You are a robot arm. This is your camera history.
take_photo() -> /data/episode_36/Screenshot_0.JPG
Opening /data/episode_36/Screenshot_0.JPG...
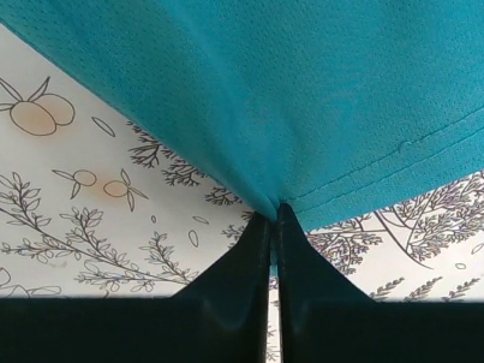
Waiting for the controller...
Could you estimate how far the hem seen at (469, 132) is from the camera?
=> 13.1 centimetres
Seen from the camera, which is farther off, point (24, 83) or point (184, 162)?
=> Point (184, 162)
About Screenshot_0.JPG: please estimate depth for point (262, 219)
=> 12.8 centimetres
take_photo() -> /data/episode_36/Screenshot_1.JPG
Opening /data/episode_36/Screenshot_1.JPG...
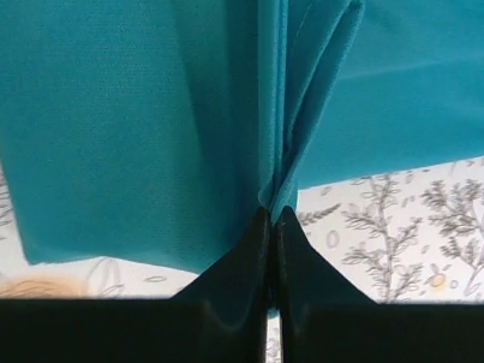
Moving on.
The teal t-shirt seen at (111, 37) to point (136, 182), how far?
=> 5.4 centimetres
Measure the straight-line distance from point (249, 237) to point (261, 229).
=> 0.7 centimetres
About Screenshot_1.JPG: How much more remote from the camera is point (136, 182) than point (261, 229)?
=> 6.6 centimetres
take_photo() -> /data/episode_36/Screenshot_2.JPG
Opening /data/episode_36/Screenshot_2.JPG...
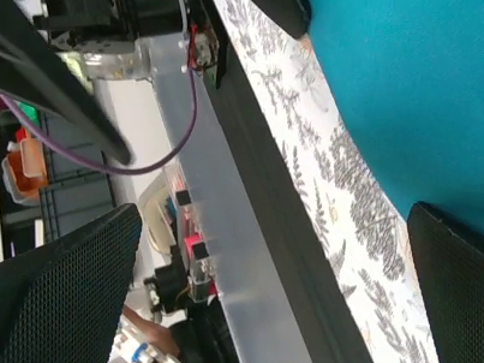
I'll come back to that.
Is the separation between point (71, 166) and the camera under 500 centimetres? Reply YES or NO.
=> YES
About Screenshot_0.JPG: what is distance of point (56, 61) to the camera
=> 10.5 centimetres
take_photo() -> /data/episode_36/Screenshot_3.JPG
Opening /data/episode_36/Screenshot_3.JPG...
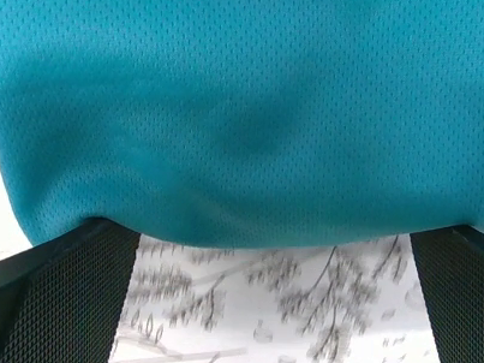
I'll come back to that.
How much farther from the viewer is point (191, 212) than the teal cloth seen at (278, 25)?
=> 2.5 centimetres
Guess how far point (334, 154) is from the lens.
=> 12.4 centimetres
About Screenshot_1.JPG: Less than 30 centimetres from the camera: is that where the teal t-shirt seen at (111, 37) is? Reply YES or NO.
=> YES
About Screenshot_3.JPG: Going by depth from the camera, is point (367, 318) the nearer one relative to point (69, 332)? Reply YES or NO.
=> NO
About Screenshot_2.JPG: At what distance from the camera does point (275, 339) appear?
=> 50.5 centimetres
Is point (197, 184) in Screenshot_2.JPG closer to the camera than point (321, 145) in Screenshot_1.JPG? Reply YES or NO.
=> NO
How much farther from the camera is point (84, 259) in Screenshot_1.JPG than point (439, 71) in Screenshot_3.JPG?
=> 10.6 centimetres
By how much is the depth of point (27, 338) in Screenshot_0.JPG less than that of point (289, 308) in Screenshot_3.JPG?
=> 13.5 centimetres
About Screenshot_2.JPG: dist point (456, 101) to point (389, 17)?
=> 3.2 centimetres
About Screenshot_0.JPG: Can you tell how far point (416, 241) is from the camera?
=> 17.3 centimetres
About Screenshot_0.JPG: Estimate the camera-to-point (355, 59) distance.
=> 11.2 centimetres
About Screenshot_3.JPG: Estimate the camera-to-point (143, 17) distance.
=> 11.0 centimetres
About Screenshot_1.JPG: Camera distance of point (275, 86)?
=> 13.2 centimetres
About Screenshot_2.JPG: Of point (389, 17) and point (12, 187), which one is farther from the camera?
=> Point (12, 187)
